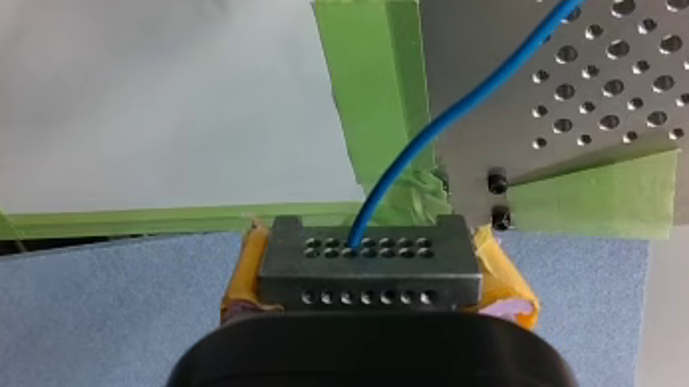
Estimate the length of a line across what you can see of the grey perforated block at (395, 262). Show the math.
Real span ≈ 4.2 cm
Endpoints: (261, 262), (477, 262)
Span in pixels = 477 - 261 = 216 px
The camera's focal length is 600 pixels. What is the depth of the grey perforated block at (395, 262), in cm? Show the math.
Distance = focal length * real span / span in pixels = 600 * 4.2 / 216 = 11.7 cm
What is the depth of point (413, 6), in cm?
24.5
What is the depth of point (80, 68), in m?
0.295
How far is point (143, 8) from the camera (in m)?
0.264
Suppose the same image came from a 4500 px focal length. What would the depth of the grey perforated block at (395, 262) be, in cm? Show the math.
Distance = focal length * real span / span in pixels = 4500 * 4.2 / 216 = 87.5 cm
